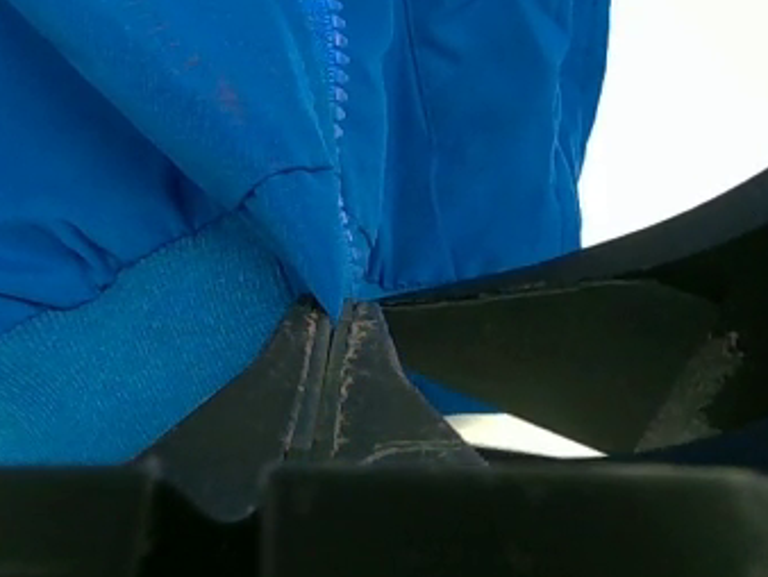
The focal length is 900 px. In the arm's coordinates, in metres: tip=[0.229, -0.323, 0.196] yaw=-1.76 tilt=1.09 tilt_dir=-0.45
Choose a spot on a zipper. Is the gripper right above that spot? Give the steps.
Zipper: pixel (321, 1)
Going straight down, the gripper lands at: (238, 327)
Gap right in the picture ≈ 0.001 m
Gap up in the picture ≈ 0.061 m
Picture right, in the arm's axes = (cos(yaw), sin(yaw)) = (cos(-1.76), sin(-1.76)) = (-0.188, -0.982)
Picture up, in the arm's axes = (-sin(yaw), cos(yaw)) = (0.982, -0.188)
Move = gap right · picture right + gap up · picture up = 0.001 · (-0.188, -0.982) + 0.061 · (0.982, -0.188) = (0.060, -0.012) m
Target = tip + move = (0.229, -0.323) + (0.060, -0.012) = (0.289, -0.335) m
Distance to move = √(0.060² + (-0.012)²) = 0.061 m
Lined up (within 0.02 m)? 0.061 ≥ 0.02, so no
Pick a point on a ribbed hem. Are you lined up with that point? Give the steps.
Ribbed hem: pixel (78, 387)
Going straight down, the gripper lands at: (238, 327)
Gap right in the picture ≈ -0.031 m
Gap up in the picture ≈ -0.013 m
Picture right, in the arm's axes = (cos(yaw), sin(yaw)) = (cos(-1.76), sin(-1.76)) = (-0.188, -0.982)
Picture up, in the arm's axes = (-sin(yaw), cos(yaw)) = (0.982, -0.188)
Move = gap right · picture right + gap up · picture up = -0.031 · (-0.188, -0.982) + (-0.013) · (0.982, -0.188) = (-0.007, 0.033) m
Target = tip + move = (0.229, -0.323) + (-0.007, 0.033) = (0.222, -0.290) m
Distance to move = √((-0.007)² + 0.033²) = 0.034 m
Lined up (within 0.02 m)? 0.034 ≥ 0.02, so no
